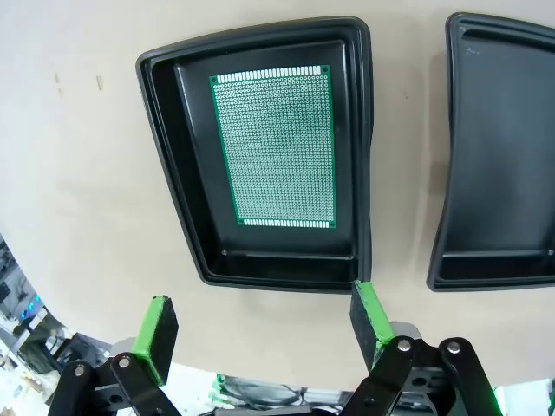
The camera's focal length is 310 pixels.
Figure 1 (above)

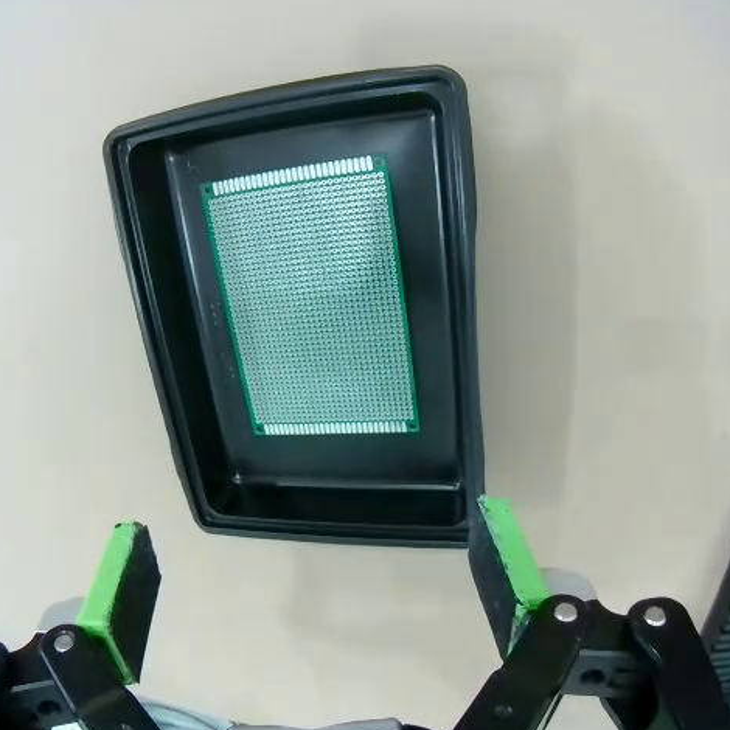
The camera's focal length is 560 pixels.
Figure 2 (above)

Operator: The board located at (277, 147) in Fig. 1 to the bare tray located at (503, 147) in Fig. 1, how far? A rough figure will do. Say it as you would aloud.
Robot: Sixteen centimetres.
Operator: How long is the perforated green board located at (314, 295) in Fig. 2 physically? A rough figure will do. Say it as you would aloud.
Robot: Twelve centimetres.
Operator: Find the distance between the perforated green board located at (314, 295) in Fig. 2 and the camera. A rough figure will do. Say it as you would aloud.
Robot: Twenty-three centimetres.
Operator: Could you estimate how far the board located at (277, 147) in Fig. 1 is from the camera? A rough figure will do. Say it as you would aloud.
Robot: Twenty-one centimetres.
